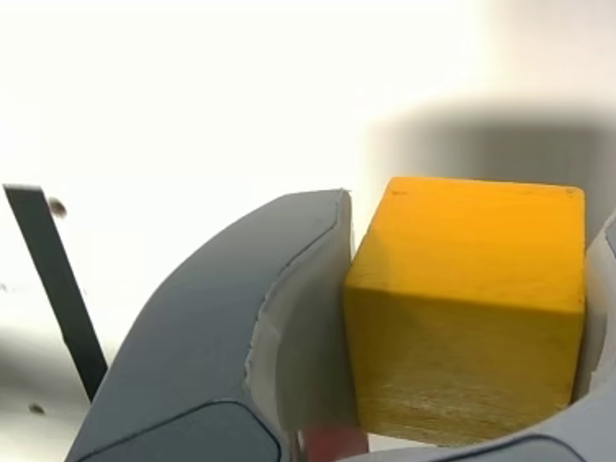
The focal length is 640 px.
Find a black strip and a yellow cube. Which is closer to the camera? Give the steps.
Black strip: at (30, 205), depth ~ 28.0 cm
Yellow cube: at (466, 276), depth ~ 10.6 cm
Depths: 10.6 < 28.0
Answer: yellow cube
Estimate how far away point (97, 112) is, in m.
0.246
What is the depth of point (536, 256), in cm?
10.8
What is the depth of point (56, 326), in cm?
32.1
